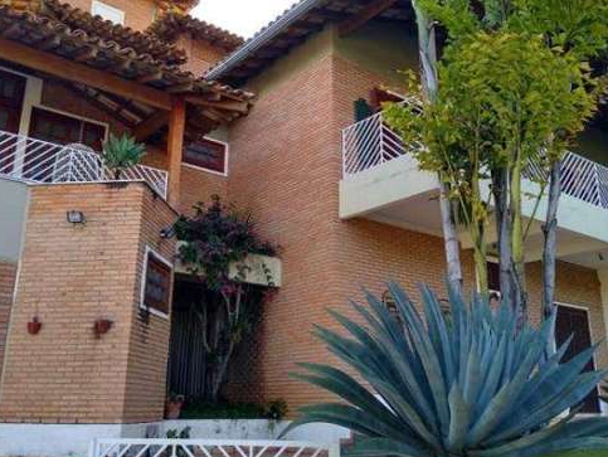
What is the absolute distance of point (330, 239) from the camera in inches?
427

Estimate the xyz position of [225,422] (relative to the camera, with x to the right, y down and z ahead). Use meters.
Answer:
(-1.26, 3.11, 10.32)

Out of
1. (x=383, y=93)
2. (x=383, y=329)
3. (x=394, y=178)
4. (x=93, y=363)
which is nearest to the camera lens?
(x=383, y=329)

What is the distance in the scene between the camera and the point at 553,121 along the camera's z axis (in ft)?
21.8

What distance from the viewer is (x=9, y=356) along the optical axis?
821 cm

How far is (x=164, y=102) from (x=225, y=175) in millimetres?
3667

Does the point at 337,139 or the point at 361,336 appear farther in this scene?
the point at 337,139

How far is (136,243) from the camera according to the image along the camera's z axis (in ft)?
28.7

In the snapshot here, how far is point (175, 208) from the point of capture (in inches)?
410

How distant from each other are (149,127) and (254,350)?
4.61m

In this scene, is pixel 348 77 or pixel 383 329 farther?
pixel 348 77

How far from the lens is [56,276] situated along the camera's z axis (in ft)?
28.1

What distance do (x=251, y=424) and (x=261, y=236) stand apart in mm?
3652

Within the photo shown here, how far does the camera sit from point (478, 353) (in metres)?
4.73

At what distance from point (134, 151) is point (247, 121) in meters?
4.87

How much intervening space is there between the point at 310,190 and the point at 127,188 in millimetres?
3696

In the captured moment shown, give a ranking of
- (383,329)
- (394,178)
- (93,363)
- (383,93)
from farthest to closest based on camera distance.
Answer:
(383,93)
(394,178)
(93,363)
(383,329)

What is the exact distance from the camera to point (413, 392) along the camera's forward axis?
4769 millimetres

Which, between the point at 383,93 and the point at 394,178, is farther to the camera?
the point at 383,93

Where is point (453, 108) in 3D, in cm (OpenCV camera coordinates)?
(161, -129, 680)

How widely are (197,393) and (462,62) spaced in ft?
27.5

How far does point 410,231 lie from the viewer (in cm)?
1193

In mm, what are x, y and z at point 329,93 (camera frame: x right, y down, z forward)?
(468, -2510, 11731)
